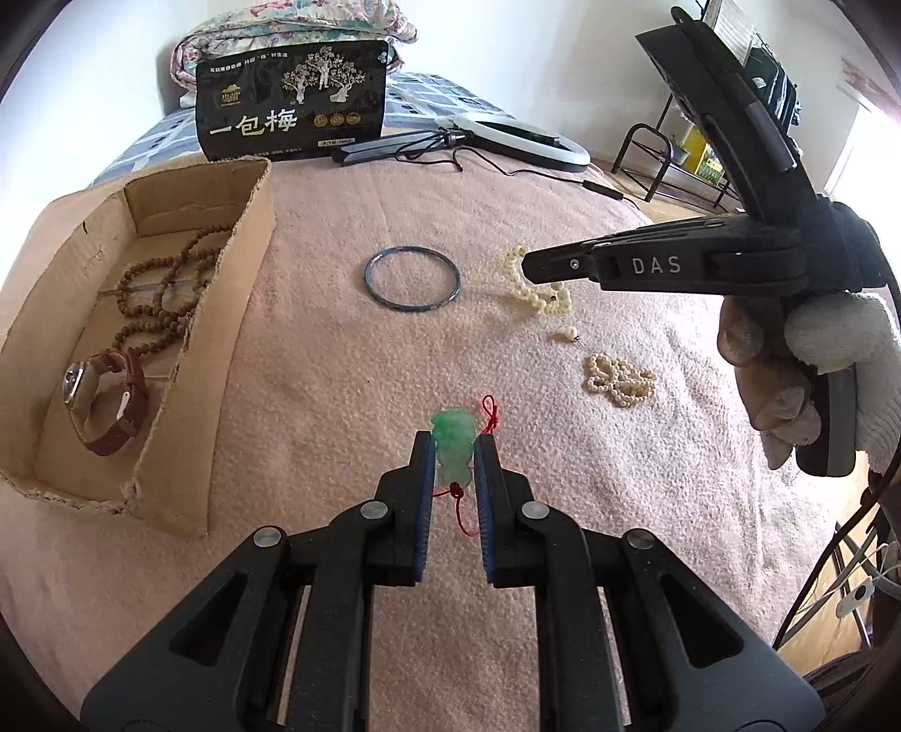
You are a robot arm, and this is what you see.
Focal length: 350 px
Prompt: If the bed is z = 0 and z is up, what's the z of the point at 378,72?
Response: roughly 11.2 centimeters

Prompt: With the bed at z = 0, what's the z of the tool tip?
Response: roughly 3.8 centimeters

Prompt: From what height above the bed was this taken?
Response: roughly 16.0 centimeters

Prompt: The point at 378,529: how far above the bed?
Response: roughly 7.5 centimeters

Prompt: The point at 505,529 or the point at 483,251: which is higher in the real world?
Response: the point at 505,529

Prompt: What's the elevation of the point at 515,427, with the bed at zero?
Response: roughly 0.0 centimeters

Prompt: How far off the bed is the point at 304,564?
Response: roughly 7.4 centimeters

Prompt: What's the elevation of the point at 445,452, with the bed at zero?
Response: roughly 4.8 centimeters

